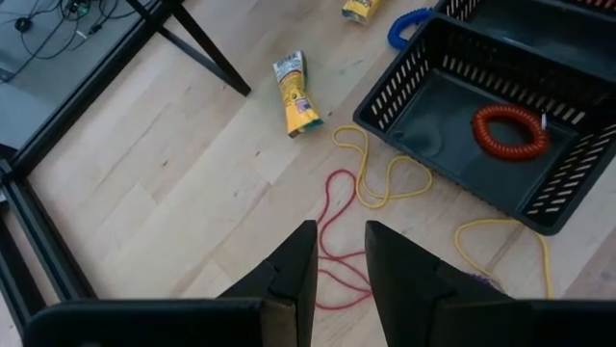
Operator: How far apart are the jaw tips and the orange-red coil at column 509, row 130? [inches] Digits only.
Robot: 8.6
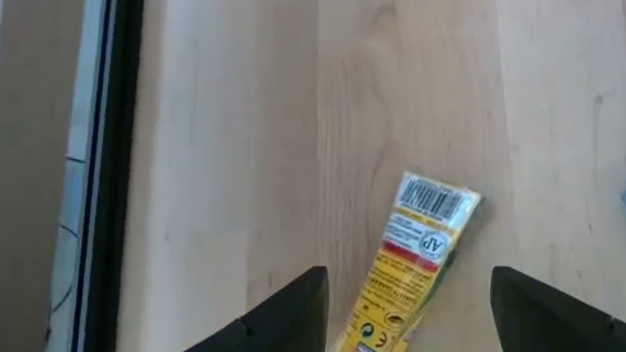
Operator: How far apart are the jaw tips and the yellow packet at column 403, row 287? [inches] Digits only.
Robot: 1.8
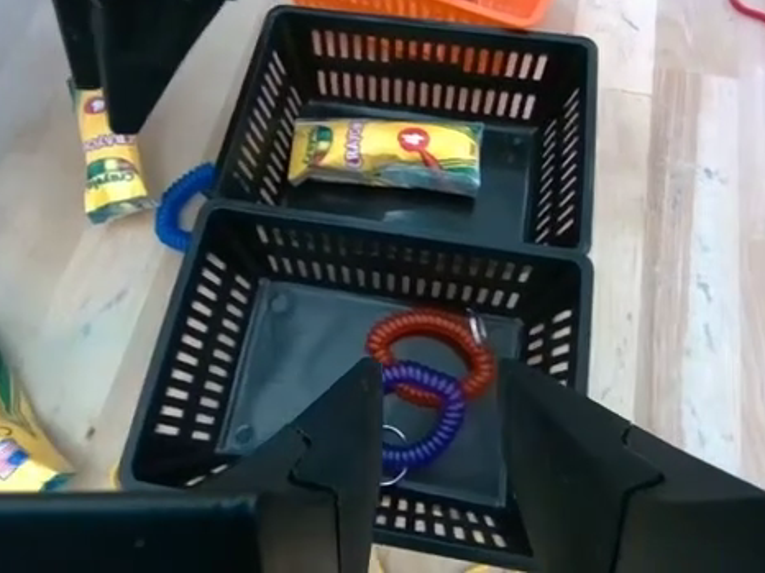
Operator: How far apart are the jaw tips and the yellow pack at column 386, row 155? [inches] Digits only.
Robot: 6.6
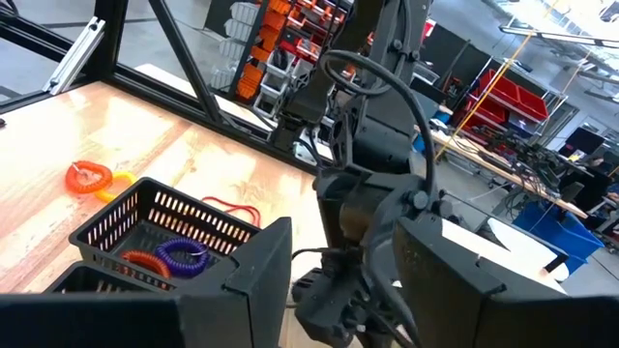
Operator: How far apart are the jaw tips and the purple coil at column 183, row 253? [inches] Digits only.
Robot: 11.5
